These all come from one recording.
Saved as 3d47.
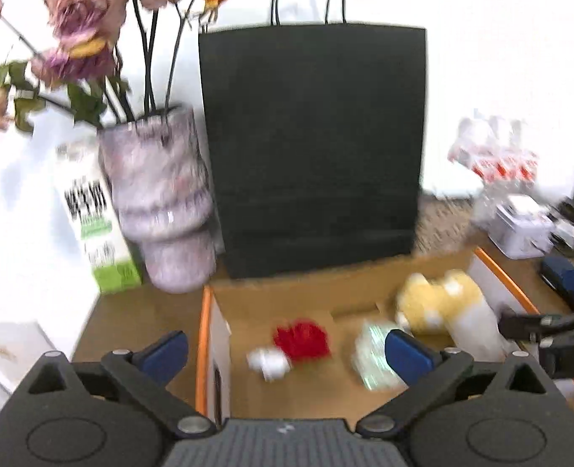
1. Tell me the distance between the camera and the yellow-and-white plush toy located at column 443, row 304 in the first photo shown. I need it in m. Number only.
0.306
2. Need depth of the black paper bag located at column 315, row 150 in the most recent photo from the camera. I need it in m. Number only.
0.349
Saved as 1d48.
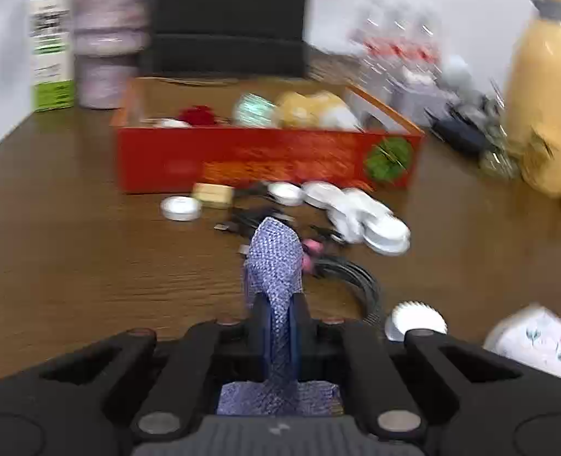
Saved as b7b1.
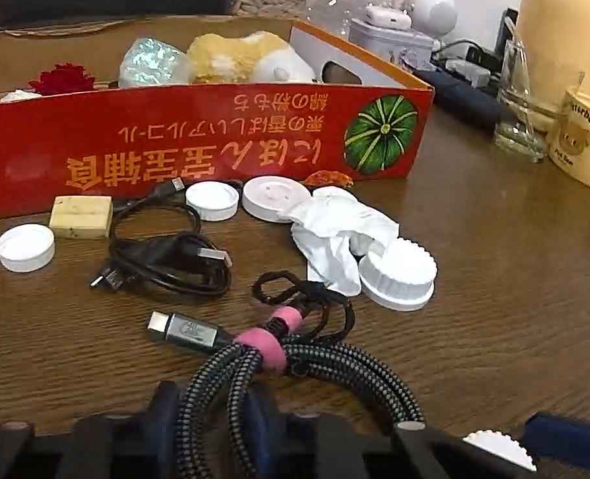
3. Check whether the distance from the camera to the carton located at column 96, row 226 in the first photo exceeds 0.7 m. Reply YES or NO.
NO
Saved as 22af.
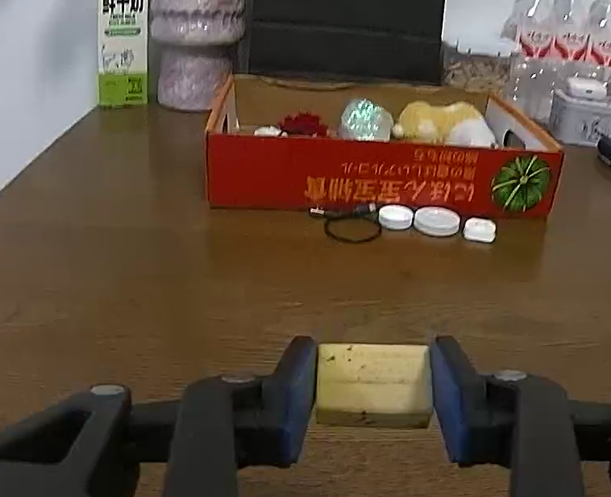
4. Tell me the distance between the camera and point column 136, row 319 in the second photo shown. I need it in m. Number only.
0.259
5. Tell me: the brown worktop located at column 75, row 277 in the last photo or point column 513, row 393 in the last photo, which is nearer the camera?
point column 513, row 393 in the last photo
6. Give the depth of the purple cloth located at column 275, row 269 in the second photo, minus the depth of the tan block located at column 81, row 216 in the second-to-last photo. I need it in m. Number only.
-0.080
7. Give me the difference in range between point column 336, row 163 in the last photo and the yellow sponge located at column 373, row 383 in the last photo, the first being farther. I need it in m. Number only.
0.376
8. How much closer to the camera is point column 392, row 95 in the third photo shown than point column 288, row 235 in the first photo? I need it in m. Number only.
0.101
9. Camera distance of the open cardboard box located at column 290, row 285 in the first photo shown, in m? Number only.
0.334
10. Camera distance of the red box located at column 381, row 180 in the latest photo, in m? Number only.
0.528
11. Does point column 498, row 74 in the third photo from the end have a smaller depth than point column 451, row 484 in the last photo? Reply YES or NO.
NO
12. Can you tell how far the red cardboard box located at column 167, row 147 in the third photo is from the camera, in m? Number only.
0.258
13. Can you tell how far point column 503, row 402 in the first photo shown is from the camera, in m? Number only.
0.054
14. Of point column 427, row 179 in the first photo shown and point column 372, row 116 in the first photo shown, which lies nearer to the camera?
point column 372, row 116 in the first photo shown
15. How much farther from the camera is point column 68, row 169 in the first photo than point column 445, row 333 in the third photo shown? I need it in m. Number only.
0.114
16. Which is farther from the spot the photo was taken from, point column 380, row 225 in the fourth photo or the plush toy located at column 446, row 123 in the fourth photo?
plush toy located at column 446, row 123 in the fourth photo
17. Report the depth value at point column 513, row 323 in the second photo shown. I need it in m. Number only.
0.223
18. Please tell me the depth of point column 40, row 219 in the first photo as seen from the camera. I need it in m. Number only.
0.466
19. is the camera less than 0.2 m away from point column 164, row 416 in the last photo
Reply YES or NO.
YES
